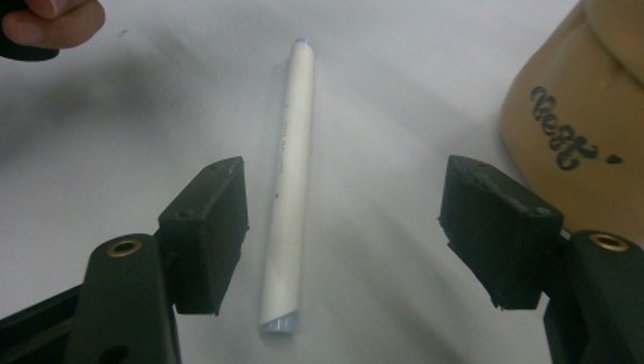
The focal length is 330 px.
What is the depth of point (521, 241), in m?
0.070
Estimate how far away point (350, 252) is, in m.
0.122
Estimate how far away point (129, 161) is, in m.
0.151
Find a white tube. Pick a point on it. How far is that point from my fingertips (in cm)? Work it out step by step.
Where the fingertips would meet: pixel (347, 201), depth ≈ 11.2 cm
White tube: pixel (292, 182), depth ≈ 13.0 cm
Ahead = object depth - fingertip depth = 13.0 - 11.2 = 1.8 cm
Right of the fingertips ≈ -2.0 cm
Down from the fingertips ≈ -0.6 cm
Straight-line distance = √(ahead² + right² + down²) = √(1.8² + (-2.0)² + (-0.6)²) = 2.8 cm
